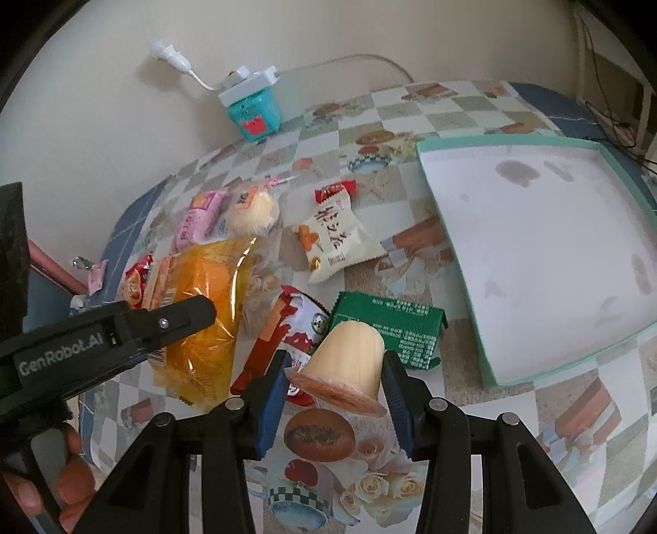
camera range to the white packet located at [335, 238]: 20.4 centimeters.
farther one between the spot at pixel [436, 155] and the teal-rimmed white tray located at [534, 263]: The spot at pixel [436, 155].
farther from viewpoint the spot at pixel [371, 89] vs the green packet located at [390, 329]: The spot at pixel [371, 89].
the spot at pixel [487, 456] camera range: 5.9 centimeters.
measured depth of the red-white packet located at [288, 333]: 15.3 centimeters.
spatial distance the white packet located at [335, 238] to the pale yellow jelly cup located at [347, 362]: 12.7 centimeters.
camera range to the pale yellow jelly cup located at [347, 362]: 9.9 centimeters.
depth at the spot at pixel [368, 159]: 27.0 centimeters.
